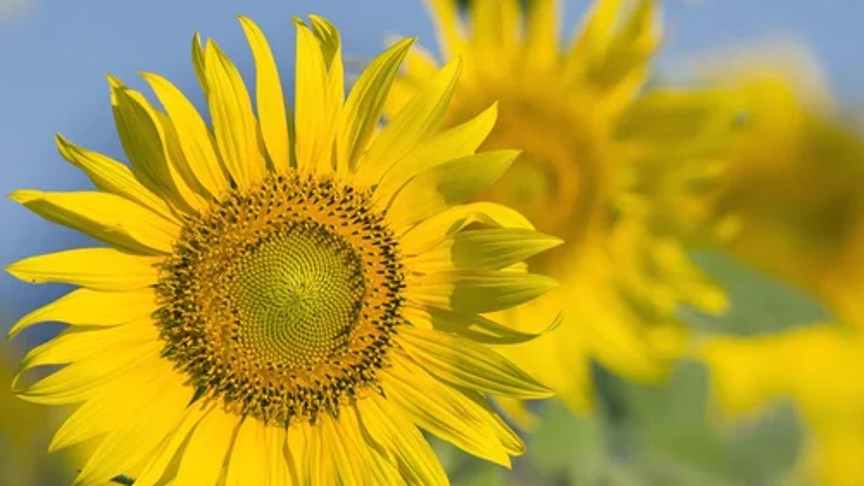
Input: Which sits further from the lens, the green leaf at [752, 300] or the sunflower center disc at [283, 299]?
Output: green leaf
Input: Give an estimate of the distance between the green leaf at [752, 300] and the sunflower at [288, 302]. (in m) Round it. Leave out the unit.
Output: 0.32
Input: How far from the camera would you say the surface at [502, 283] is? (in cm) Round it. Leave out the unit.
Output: 80
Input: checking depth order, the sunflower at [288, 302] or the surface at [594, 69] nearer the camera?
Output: sunflower at [288, 302]
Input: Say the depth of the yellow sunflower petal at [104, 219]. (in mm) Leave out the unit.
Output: 787
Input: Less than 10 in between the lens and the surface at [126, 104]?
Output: no
